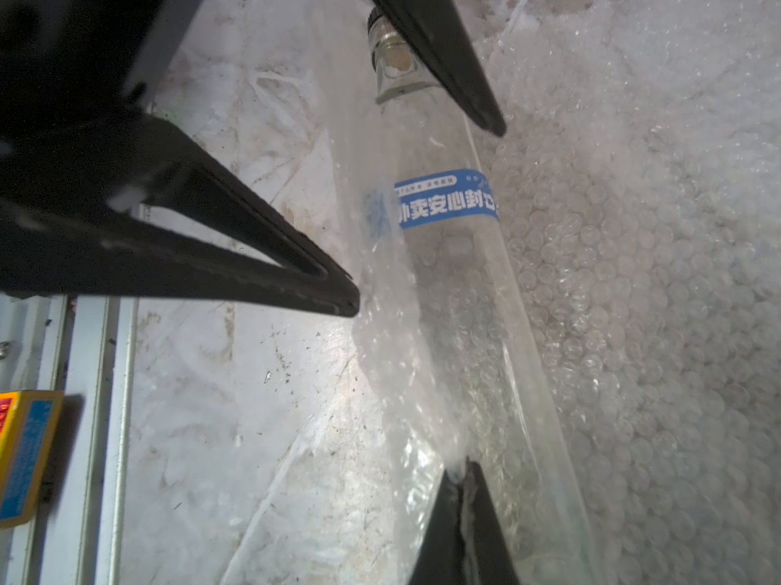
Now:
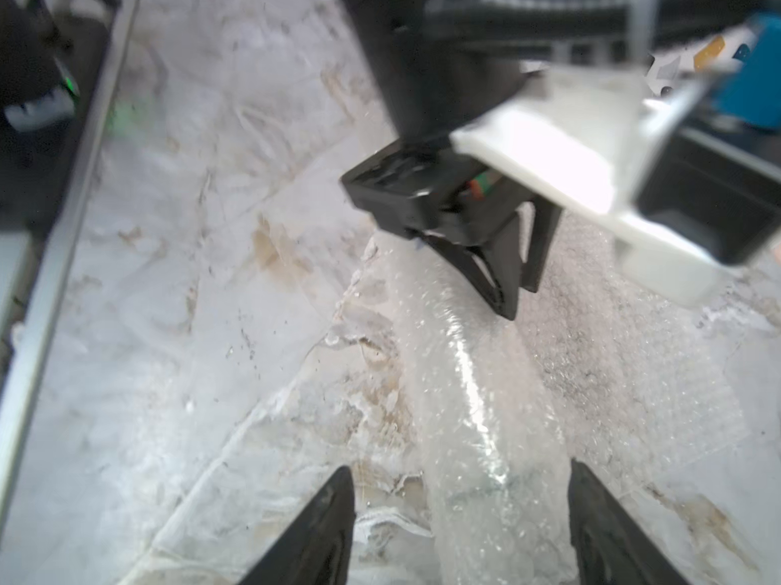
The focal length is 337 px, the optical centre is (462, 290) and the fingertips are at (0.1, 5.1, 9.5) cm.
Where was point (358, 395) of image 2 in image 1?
[401, 421]
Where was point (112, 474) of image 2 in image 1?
[184, 512]
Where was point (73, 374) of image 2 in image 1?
[149, 412]
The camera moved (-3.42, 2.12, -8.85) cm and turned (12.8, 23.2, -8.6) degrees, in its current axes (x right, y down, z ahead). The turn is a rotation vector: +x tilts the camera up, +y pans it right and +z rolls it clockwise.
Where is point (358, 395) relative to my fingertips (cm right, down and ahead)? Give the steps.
Same point in image 1: (401, 421)
Lens distortion: small
Without the rotation = (401, 421) rotated by (-12.8, -23.2, 8.6) degrees = (182, 532)
Parallax in x = 182 − 358 = -176 px
Pixels from centre = 182 − 462 = -280 px
Depth = (focal length × move right − pixels from centre × move ahead) ÷ parallax = (337 × (-3.42) − (-280) × (-8.85)) ÷ (-176) = (-1152.54 − 2478) ÷ (-176) = -3630.54 ÷ (-176) = 20.6 cm
Right of the camera ≈ -6.4 cm
Down from the camera ≈ 6.0 cm
From the fingertips = (right, down, depth) − fingertips = (-6.4, 6.0, 20.6) − (0.1, 5.1, 9.5) = (-6.5, 0.9, 11.1) cm
Would the fingertips close on that exact spot? no
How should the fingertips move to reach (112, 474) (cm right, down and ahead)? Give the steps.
Same point in image 1: (184, 512)
Lens distortion: small
Without the rotation = (184, 512) rotated by (-12.8, -23.2, 8.6) degrees = (-502, 815)
Parallax in x = -502 − 112 = -614 px
Pixels from centre = -502 − 462 = -964 px
Depth = (focal length × move right − pixels from centre × move ahead) ÷ parallax = (337 × (-3.42) − (-964) × (-8.85)) ÷ (-614) = (-1152.54 − 8531.4) ÷ (-614) = -9683.94 ÷ (-614) = 15.8 cm
Right of the camera ≈ -16.5 cm
Down from the camera ≈ 8.1 cm
From the fingertips = (right, down, depth) − fingertips = (-16.5, 8.1, 15.8) − (0.1, 5.1, 9.5) = (-16.6, 3.0, 6.3) cm
Would the fingertips close on that exact spot? no
